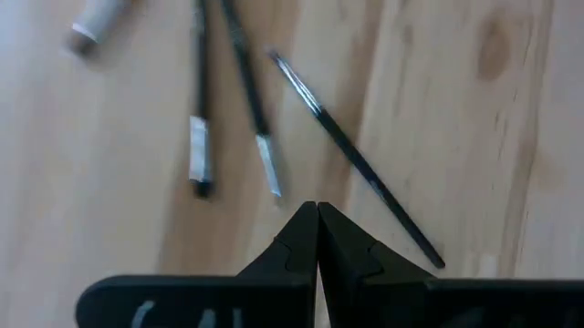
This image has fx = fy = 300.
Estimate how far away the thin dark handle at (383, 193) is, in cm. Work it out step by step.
Physical size ≈ 10.3 cm
Opposite edges: (320, 113), (442, 267)
Size in the image = √((442 - 320)² + (267 - 113)²) = 196 px
Distance = focal length × physical size / size in the image = 300 × 10.3 / 196 = 15.8 cm
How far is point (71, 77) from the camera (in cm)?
14.4
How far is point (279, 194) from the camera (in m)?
0.15
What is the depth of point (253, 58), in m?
0.15
